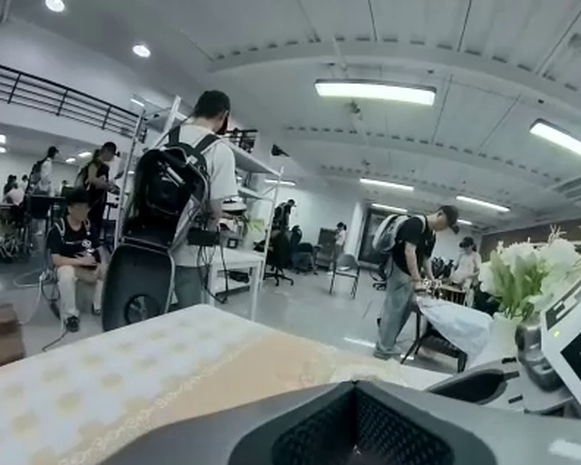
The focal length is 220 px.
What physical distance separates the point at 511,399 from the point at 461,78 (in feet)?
8.865

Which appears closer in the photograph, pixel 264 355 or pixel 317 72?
pixel 264 355

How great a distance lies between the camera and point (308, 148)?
436.1 centimetres

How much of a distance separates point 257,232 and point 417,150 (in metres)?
2.812

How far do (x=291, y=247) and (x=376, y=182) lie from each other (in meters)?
2.260

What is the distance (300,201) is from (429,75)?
146.48 inches

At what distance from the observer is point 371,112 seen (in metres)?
2.807

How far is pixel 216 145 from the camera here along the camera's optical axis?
3.339 feet

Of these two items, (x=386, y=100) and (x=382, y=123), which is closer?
(x=386, y=100)

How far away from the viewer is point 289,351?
1.383 ft

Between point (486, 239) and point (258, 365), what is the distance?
5.860m

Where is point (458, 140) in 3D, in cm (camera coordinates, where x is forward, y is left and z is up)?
(256.4, -233.0, 148.7)

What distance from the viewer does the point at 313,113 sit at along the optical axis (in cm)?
329.8

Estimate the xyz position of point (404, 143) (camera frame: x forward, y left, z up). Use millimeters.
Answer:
(3202, -1747, 1530)

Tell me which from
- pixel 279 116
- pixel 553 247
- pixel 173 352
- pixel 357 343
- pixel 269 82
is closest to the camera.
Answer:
pixel 553 247

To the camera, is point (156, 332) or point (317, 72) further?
point (317, 72)

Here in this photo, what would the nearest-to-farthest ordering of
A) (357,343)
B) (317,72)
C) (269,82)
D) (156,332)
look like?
(156,332) < (357,343) < (317,72) < (269,82)

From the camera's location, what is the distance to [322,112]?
318.1 centimetres

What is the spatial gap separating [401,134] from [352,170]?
1691mm

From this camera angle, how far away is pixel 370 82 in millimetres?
1842

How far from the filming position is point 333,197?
4.933 metres

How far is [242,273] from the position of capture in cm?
337.0

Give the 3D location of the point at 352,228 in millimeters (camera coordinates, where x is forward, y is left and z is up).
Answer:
(4657, -1328, 119)
